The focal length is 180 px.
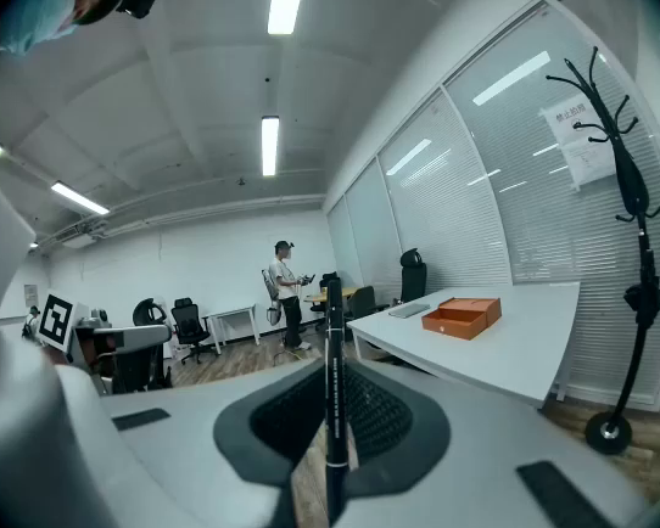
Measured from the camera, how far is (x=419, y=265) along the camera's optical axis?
4.986 feet

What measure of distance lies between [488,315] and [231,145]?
4.21 m

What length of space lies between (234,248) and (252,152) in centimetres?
202.5

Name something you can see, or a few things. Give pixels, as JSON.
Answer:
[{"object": "black pen", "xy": [335, 408]}]

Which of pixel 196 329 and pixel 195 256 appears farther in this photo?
pixel 195 256

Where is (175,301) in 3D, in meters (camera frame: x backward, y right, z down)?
(-2.924, -2.973, 0.704)

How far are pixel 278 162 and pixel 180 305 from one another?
3543 mm

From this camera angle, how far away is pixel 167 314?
311.9cm

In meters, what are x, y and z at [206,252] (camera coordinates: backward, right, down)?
(-3.485, -2.613, -0.250)

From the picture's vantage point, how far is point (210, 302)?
3410 mm

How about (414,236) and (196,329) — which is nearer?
(414,236)

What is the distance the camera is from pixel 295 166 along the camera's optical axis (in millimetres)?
3847

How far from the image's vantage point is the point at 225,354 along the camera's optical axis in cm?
282.8

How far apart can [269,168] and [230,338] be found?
11.119 ft

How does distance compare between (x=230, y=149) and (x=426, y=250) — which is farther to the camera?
(x=230, y=149)

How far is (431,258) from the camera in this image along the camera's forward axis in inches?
63.33

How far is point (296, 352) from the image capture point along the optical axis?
260.5 cm

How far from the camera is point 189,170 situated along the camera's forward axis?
3119 millimetres
